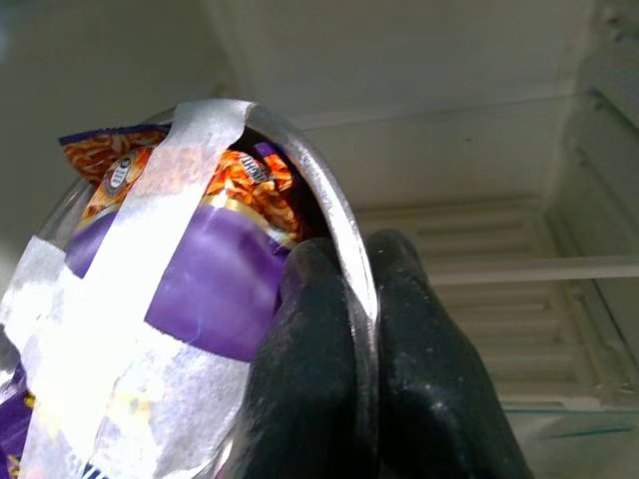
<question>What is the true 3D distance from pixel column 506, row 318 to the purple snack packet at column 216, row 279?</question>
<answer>Around 36.4 cm.</answer>
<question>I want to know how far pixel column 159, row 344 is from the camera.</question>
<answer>Around 9.0 cm.</answer>
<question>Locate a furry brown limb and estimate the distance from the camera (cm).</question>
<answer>No furry brown limb visible.</answer>
